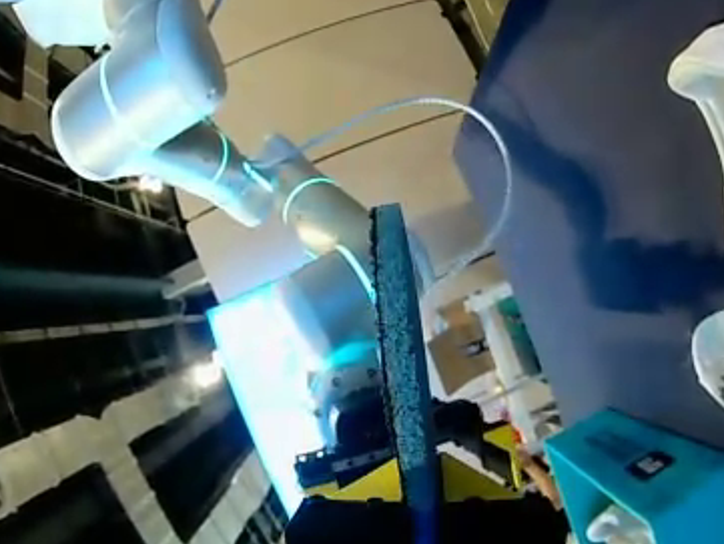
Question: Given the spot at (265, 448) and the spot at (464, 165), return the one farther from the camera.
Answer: It's the spot at (265, 448).

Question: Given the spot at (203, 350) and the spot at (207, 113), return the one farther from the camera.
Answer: It's the spot at (203, 350).

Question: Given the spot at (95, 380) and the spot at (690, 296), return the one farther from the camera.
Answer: It's the spot at (95, 380).

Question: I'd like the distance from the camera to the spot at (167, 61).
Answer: Somewhere near 32.4 cm.

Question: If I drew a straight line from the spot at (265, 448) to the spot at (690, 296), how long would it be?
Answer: Estimated: 172.4 cm.

